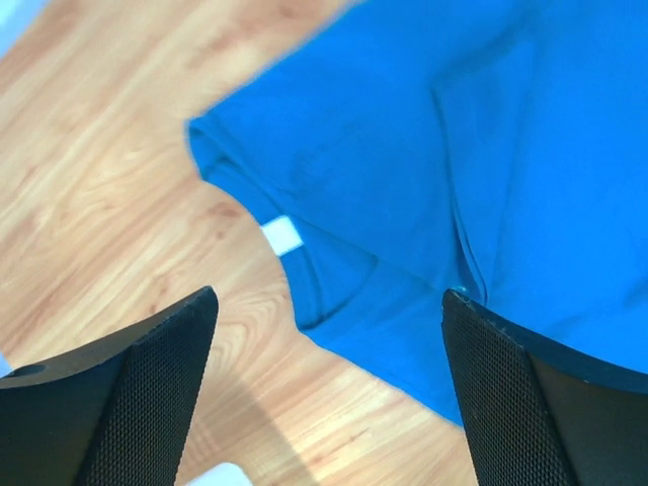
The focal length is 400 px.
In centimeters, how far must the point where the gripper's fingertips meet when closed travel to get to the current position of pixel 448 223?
16.1

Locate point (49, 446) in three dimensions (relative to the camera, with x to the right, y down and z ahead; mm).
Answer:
(-44, 32, 62)

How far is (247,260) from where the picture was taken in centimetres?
32.2

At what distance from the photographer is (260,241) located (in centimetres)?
31.8

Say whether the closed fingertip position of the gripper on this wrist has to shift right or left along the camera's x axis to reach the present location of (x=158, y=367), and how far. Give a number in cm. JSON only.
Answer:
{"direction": "left", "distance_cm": 4.2}

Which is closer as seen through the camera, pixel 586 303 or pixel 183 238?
pixel 586 303

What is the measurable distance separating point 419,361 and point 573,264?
0.419 feet

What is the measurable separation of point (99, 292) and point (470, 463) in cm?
34.7

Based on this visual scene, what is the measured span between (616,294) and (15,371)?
31.3 cm

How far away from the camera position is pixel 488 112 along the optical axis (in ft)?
0.873

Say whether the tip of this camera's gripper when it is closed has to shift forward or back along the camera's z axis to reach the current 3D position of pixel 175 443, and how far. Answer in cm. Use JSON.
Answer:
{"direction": "back", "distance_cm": 3.9}

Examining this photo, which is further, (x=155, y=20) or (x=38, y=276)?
(x=38, y=276)

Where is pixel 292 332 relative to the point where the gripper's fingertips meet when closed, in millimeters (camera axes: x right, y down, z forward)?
(-30, 50, 172)

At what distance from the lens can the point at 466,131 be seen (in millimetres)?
271

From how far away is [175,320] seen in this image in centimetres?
11.1

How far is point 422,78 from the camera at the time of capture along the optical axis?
0.897 feet

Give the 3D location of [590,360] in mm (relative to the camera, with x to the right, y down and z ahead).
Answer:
(55, 25, 83)

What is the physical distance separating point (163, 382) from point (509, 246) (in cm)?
24.3

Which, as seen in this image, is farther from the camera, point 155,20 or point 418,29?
point 155,20

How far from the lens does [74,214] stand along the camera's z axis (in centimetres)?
35.4

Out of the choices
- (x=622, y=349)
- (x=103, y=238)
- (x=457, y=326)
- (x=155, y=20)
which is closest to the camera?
(x=457, y=326)

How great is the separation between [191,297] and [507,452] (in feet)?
0.336

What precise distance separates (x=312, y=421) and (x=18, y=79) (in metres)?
0.397

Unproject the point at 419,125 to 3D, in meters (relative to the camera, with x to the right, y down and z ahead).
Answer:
(0.063, -0.085, 0.278)

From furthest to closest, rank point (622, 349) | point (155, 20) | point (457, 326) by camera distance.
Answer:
point (155, 20) > point (622, 349) > point (457, 326)

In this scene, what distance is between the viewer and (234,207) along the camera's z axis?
0.319m

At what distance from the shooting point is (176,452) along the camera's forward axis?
0.111 m
